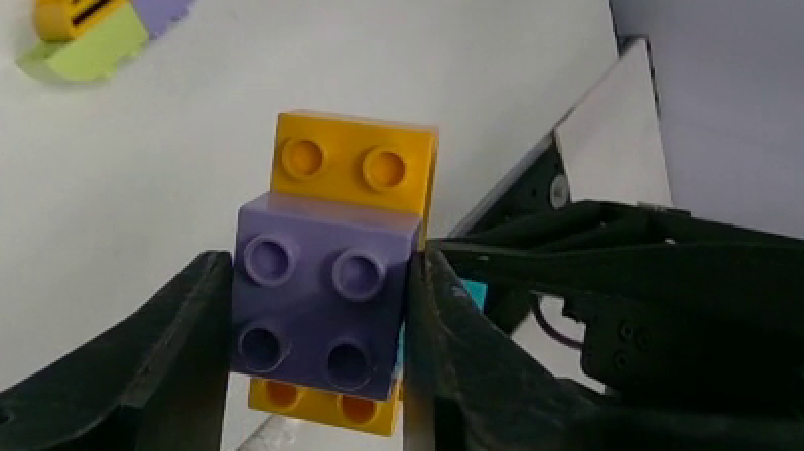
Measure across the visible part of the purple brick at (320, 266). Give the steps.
Actual size ≈ 3.4 cm
Endpoints: (300, 383), (332, 203)
Size in pixels = √((332 - 300)² + (383 - 203)²) = 183 px
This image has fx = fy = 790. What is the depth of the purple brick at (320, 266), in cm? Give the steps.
Depth = focal length × actual size / size in pixels = 790 × 3.4 / 183 = 14.7 cm
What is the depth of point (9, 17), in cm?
33.6
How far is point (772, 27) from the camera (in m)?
0.681
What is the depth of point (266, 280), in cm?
14.1
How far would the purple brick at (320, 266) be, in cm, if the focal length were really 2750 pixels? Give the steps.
Depth = focal length × actual size / size in pixels = 2750 × 3.4 / 183 = 51.1 cm
